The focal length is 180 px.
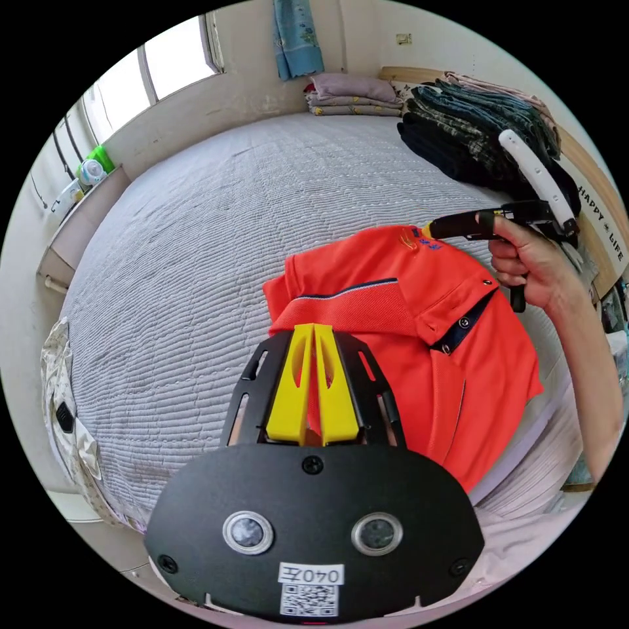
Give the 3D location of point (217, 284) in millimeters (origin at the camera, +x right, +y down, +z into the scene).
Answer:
(-137, -49, 225)

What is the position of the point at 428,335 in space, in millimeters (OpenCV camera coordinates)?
(105, 14, 157)

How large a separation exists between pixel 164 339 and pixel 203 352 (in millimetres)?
78

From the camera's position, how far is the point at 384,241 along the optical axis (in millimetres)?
201

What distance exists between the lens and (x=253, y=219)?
28.2 cm

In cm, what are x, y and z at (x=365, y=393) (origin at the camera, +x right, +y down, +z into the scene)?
(2.1, 3.2, 7.6)

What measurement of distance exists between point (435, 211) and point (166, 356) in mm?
497

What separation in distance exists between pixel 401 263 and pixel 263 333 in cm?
17.2

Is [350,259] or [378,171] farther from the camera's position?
[378,171]

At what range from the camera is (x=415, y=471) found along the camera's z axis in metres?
0.041

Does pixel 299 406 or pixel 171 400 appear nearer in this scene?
pixel 299 406

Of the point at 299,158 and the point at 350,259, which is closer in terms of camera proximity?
the point at 350,259

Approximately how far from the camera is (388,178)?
33.0cm

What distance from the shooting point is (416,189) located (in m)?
0.309

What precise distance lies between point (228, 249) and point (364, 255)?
0.205 metres

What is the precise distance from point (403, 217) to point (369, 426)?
322 millimetres

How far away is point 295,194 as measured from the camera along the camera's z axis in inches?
12.15

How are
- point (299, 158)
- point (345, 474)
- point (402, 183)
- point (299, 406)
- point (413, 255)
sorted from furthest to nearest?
point (299, 158)
point (402, 183)
point (413, 255)
point (299, 406)
point (345, 474)

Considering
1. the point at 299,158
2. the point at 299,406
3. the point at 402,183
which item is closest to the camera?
the point at 299,406

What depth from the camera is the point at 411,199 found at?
289mm

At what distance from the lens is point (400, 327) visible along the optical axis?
0.524 feet

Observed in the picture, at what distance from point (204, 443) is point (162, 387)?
90 millimetres

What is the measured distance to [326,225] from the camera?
26.1cm
